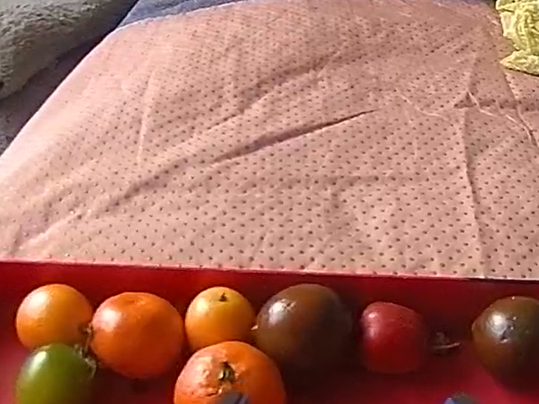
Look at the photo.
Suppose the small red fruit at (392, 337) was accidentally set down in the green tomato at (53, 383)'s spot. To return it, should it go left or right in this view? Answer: Right.
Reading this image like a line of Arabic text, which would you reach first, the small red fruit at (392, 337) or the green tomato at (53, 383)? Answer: The small red fruit.
